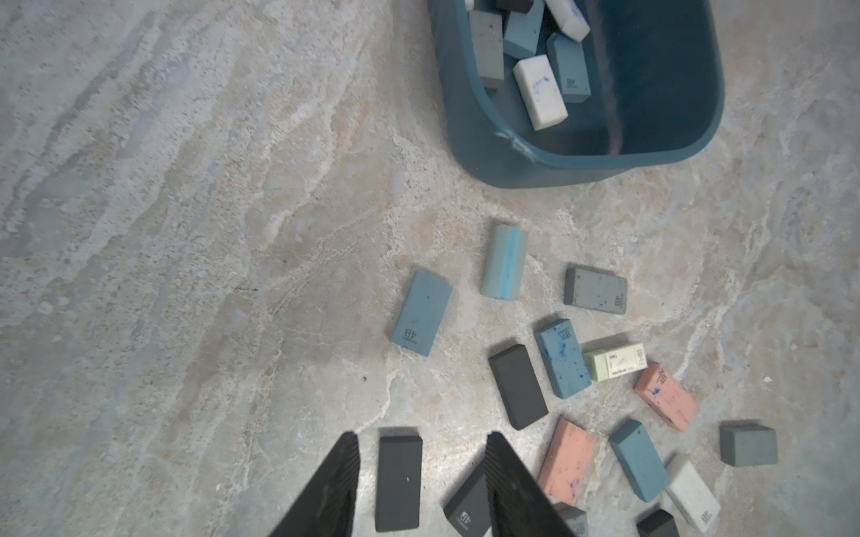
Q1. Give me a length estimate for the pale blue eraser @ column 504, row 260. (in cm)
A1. 4.5

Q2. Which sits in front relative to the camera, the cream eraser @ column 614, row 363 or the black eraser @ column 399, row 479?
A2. black eraser

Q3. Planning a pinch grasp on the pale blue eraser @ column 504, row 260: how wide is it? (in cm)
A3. 2.4

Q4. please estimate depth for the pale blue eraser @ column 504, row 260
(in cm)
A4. 19.0

